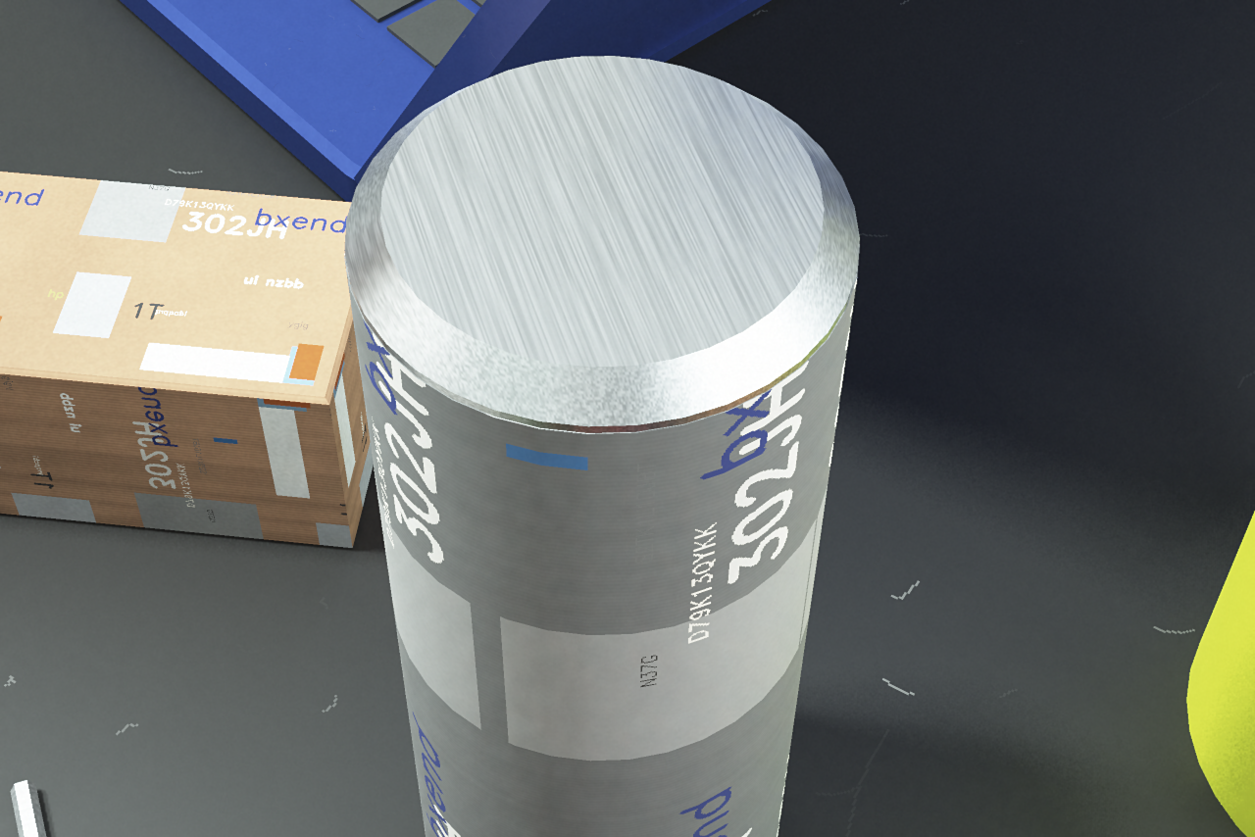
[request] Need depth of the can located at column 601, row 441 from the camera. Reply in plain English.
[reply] The can located at column 601, row 441 sits about 192 mm away.
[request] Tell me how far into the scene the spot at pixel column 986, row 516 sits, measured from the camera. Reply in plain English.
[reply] Close to 346 mm.
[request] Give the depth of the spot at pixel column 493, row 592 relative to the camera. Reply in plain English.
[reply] 216 mm, roughly.
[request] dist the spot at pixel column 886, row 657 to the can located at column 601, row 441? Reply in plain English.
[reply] It's about 148 mm.
